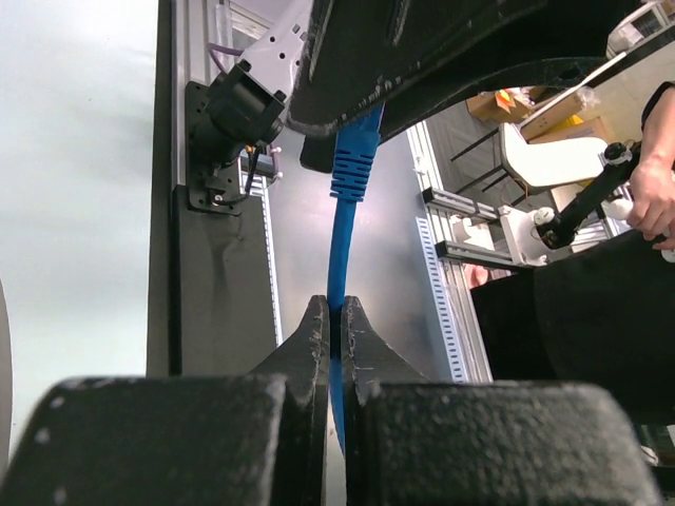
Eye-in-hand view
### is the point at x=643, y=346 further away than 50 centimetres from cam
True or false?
True.

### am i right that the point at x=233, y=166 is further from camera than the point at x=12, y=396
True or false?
True.

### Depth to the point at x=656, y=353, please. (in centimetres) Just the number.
70

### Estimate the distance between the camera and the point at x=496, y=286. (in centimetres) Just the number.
102

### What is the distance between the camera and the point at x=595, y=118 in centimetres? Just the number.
348

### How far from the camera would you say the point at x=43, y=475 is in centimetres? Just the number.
3

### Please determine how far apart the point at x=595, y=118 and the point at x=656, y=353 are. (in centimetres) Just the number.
348

